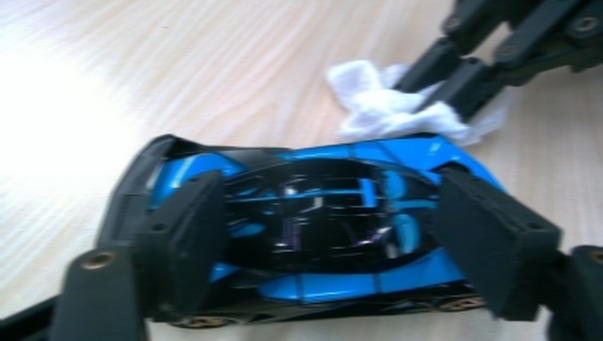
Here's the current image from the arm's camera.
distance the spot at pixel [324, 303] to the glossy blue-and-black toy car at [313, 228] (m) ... 0.021
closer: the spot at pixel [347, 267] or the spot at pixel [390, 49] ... spot at pixel [347, 267]
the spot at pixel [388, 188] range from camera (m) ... 0.102
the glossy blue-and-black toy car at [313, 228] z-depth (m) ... 0.090
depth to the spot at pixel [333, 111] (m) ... 0.176
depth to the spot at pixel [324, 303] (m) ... 0.085
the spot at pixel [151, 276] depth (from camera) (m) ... 0.060
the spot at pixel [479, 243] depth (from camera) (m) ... 0.072
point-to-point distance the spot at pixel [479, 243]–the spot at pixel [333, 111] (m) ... 0.119
